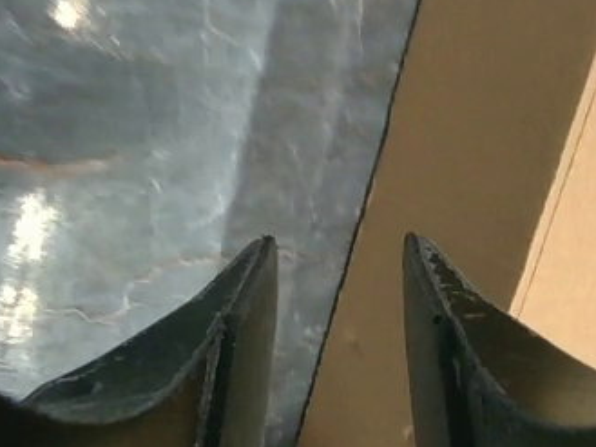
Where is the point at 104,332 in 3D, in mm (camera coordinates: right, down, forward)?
(-49, 27, 186)

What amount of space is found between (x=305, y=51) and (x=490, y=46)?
0.05 m

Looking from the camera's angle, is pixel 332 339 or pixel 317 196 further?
pixel 332 339

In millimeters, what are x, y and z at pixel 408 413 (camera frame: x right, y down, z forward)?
(32, 54, 204)

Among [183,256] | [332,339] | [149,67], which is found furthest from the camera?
[332,339]

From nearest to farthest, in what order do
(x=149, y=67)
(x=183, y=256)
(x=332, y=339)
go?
(x=149, y=67) → (x=183, y=256) → (x=332, y=339)

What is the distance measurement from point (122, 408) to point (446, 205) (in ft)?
0.45

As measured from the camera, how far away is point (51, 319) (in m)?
0.18

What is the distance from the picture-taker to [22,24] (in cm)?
14.5

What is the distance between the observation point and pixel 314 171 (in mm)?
203

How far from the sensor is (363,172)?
214 mm

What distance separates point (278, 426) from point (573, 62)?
0.484ft

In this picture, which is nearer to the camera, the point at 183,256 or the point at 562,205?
the point at 562,205

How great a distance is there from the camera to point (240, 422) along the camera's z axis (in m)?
0.10

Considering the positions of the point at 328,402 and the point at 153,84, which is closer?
the point at 153,84

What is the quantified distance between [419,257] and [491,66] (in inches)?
2.96

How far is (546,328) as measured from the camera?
185 millimetres

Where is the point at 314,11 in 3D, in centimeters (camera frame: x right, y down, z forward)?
(0.4, -5.5, 18.1)

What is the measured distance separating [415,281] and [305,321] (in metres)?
0.11

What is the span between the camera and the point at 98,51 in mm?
155

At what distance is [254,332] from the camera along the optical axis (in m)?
0.11

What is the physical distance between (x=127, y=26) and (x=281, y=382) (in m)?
0.12

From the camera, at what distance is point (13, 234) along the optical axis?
162mm
